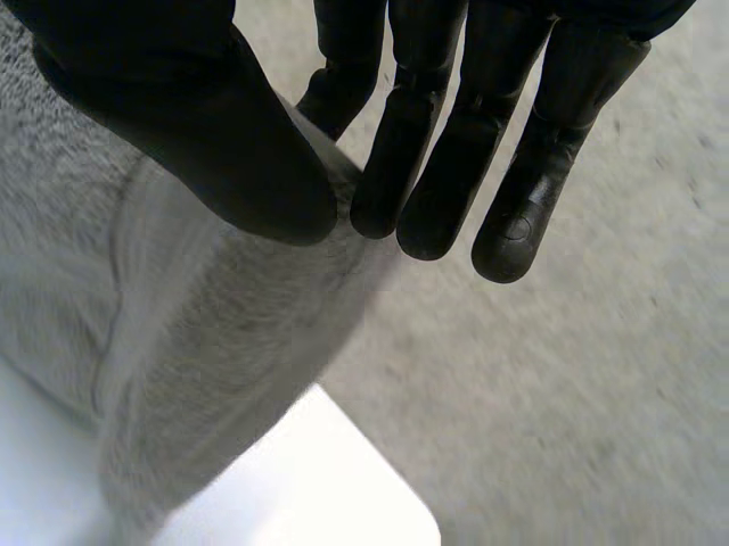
The z-distance from the camera to the surface at (505, 151) is 65 cm.
Seen from the camera, the surface at (600, 520) lies at a depth of 66 cm.
The camera sees the surface at (526, 481) at a depth of 69 cm.
Of the surface at (680, 473) and the surface at (203, 511), the one farther from the camera is the surface at (680, 473).
The camera is separated from the surface at (490, 388) by 69 cm.
